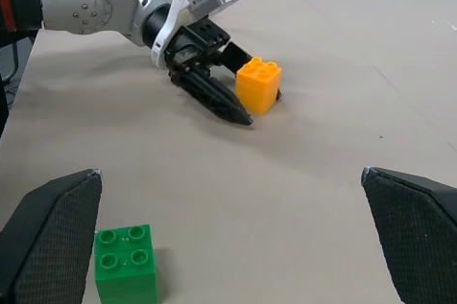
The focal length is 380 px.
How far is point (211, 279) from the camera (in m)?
0.223
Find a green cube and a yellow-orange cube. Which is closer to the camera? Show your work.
Green cube: pixel (126, 271), depth ≈ 18.9 cm
Yellow-orange cube: pixel (257, 79), depth ≈ 33.7 cm
Comparison: 18.9 < 33.7
Answer: green cube
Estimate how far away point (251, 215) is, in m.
0.259
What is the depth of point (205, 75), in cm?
33.5
